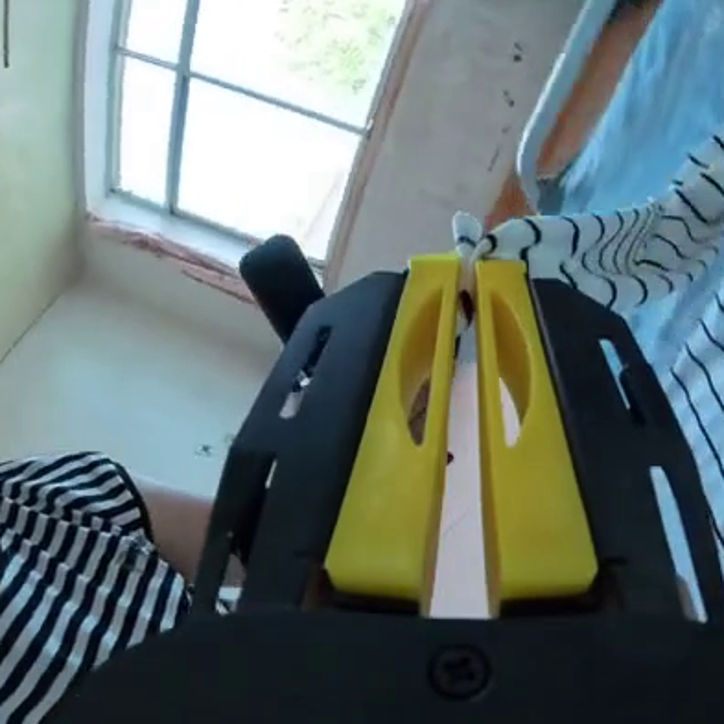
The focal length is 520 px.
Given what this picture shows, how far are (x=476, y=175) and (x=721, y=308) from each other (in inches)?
135.00

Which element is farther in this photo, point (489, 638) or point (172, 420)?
point (172, 420)

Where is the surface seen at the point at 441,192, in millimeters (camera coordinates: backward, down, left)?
(-3708, -1272, -576)

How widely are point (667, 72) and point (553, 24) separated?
2724 mm

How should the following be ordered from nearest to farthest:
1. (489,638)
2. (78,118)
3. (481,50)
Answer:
(489,638) → (481,50) → (78,118)

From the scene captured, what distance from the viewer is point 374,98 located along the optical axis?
342.5 cm

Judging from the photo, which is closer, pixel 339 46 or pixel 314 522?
pixel 314 522

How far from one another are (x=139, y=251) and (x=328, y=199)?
2.050 metres

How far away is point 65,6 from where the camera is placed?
309.3 cm

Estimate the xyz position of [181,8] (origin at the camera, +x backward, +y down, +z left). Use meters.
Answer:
(-3.401, -2.694, 1.572)

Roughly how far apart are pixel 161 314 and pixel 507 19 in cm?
434.5

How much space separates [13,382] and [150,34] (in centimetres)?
332.1

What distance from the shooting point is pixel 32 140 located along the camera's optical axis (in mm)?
3599

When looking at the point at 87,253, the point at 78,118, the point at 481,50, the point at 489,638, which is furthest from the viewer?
the point at 87,253

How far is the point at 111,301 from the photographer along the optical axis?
5.232 meters

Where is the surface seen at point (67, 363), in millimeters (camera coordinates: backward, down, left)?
(-4706, 100, 2879)

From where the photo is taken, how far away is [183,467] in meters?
4.525

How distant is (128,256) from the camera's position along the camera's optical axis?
4.970 meters

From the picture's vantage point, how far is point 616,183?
0.692 metres

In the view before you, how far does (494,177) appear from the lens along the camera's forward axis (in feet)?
11.454

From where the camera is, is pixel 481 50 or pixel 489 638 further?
pixel 481 50

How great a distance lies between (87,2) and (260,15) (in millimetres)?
1472

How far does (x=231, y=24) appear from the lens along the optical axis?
3.392 meters
